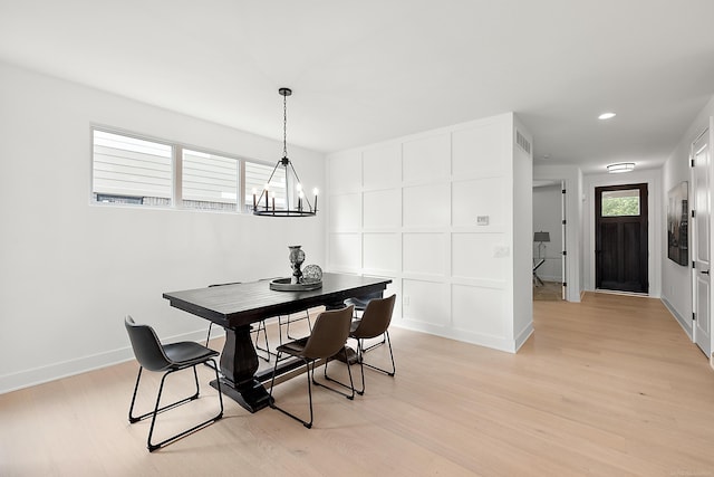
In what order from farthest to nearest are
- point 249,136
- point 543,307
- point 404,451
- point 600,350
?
point 543,307, point 249,136, point 600,350, point 404,451

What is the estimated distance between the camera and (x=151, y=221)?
3.66 metres

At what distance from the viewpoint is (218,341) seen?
13.6 ft

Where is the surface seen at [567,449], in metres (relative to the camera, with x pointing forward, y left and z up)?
(2.07, -1.30, -1.30)

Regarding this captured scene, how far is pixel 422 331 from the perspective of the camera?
4504 mm

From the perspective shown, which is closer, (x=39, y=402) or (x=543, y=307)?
(x=39, y=402)

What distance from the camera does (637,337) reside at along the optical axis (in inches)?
167

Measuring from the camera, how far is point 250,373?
276 cm

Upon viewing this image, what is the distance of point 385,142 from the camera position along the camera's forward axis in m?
4.91

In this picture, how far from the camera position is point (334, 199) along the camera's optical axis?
5.66 metres

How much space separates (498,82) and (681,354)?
3.56m

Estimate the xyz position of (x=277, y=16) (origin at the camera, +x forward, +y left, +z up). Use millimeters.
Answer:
(2127, 506, 1407)

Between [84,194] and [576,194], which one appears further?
[576,194]

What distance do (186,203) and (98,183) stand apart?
2.86 feet

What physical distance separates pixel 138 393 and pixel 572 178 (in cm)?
741

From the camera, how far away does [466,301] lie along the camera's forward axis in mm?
4113

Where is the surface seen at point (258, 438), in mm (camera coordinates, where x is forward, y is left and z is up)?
(2207, 649, -1314)

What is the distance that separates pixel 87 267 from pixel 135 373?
1.11 metres

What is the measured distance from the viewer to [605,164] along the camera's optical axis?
20.9ft

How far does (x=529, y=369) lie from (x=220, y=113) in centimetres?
427

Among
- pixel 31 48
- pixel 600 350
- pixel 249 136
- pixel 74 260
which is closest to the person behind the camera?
pixel 31 48

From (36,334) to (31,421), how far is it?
894 mm

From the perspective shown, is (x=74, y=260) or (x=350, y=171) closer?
(x=74, y=260)
